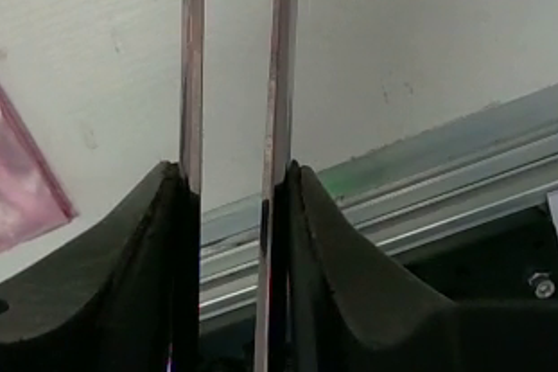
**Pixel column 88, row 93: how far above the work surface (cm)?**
0.0 cm

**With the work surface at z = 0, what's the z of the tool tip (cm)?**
15.6 cm

